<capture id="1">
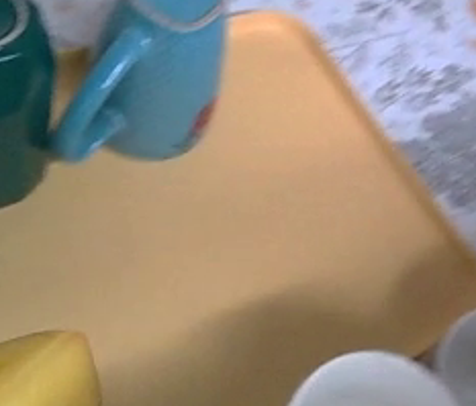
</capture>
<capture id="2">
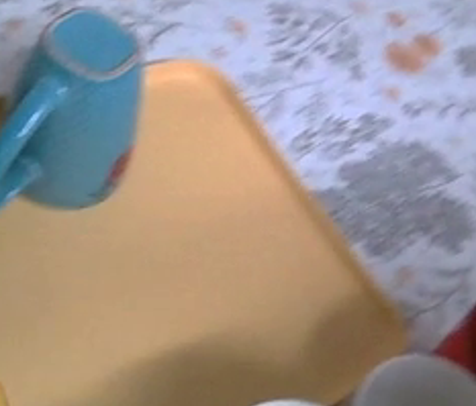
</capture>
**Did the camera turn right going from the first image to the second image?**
yes

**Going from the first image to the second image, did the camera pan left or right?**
right

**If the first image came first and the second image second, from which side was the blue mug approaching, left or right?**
right

